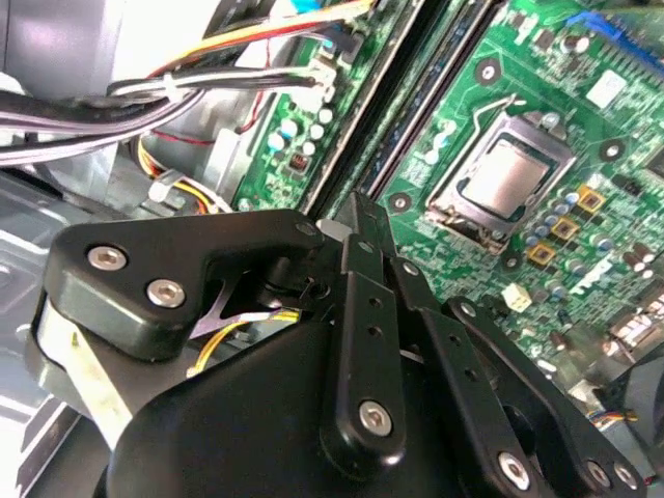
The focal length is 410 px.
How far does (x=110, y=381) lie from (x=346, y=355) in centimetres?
4.0

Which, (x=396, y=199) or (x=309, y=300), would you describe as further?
(x=396, y=199)

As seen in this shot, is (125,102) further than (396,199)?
No

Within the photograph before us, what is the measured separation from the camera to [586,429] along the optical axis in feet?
0.306

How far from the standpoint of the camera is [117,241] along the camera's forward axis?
0.080 metres

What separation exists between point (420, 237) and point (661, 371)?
13.2cm

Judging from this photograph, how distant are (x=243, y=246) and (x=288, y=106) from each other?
0.395 feet

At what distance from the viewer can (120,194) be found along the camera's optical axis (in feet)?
0.644

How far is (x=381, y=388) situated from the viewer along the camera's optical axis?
0.235ft

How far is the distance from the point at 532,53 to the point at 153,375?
19.7 cm

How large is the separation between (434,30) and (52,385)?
0.185 m

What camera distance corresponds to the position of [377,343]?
82 mm

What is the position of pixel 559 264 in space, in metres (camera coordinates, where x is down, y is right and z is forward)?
(0.011, 0.131, 0.234)

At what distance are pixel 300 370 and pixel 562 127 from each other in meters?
0.184

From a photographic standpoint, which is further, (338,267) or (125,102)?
(125,102)

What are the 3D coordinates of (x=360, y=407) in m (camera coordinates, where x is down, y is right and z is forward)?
(0.026, 0.005, 0.066)

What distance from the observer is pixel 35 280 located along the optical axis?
0.138m

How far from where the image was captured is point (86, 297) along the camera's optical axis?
0.069 meters

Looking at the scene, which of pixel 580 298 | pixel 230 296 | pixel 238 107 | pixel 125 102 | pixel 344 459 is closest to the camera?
pixel 344 459

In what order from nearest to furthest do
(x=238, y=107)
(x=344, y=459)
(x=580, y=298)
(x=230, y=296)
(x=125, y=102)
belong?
(x=344, y=459)
(x=230, y=296)
(x=125, y=102)
(x=238, y=107)
(x=580, y=298)

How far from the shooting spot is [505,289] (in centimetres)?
24.5

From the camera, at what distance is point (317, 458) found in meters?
0.063

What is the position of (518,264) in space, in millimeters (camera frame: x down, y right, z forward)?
(11, 108, 236)
